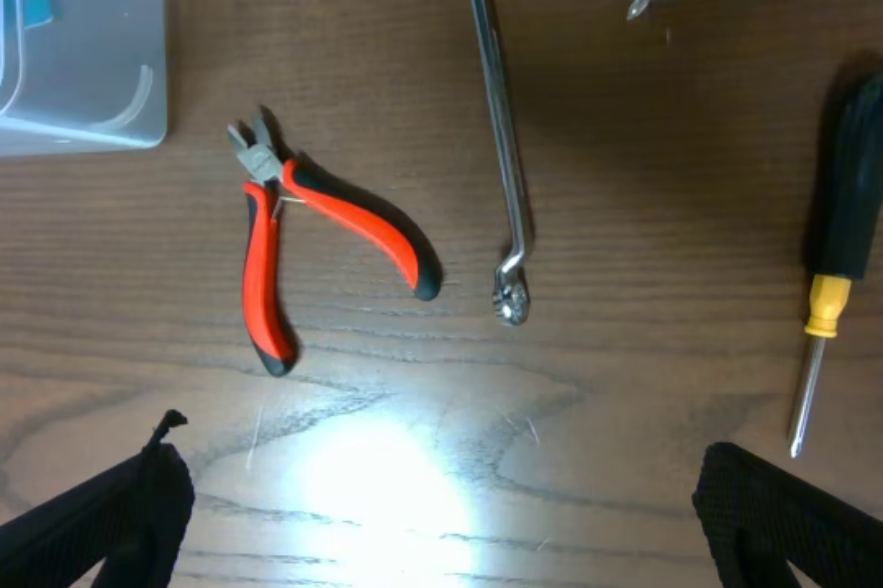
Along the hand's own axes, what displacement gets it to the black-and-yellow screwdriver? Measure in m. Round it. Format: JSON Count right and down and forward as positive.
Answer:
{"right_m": 0.15, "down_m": -0.04, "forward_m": 0.13}
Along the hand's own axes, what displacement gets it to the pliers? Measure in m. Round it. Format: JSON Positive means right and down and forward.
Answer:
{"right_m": -0.03, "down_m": -0.01, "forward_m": 0.14}
